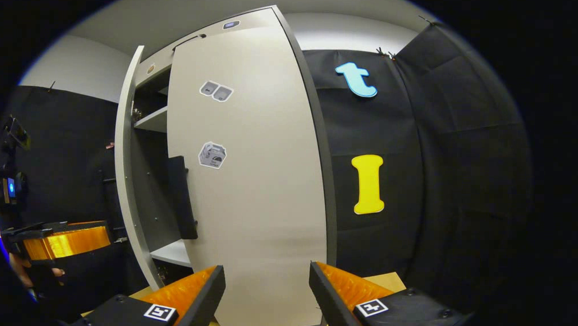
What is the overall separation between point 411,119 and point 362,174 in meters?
0.484

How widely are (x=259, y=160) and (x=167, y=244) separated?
0.463 meters

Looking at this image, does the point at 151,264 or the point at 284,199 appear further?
the point at 151,264

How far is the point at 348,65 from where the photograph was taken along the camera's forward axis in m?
0.939

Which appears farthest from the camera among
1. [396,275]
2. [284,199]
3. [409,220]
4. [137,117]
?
[409,220]

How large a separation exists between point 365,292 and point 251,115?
0.283m

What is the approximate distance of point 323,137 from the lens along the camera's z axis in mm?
276

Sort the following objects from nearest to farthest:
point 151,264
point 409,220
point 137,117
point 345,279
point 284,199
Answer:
point 345,279 < point 284,199 < point 151,264 < point 137,117 < point 409,220

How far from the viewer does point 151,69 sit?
0.379m

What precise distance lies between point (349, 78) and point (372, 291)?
43.37 inches

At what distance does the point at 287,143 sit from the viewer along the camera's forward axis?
271 millimetres

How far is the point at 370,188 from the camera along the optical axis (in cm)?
85.1

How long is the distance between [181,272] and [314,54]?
1.427 meters

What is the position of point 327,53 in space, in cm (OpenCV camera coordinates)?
(28.2, -81.1, 97.9)

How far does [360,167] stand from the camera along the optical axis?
0.869 m

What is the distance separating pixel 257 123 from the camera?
0.902 ft

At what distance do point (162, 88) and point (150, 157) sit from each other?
27.7cm

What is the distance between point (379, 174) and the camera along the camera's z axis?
851mm

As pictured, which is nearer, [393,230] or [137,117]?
[137,117]

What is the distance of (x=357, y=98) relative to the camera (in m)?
0.899

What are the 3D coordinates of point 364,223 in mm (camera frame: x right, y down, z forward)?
(397, 334, 839)

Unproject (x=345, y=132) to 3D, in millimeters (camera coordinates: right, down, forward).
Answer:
(289, -180, 890)
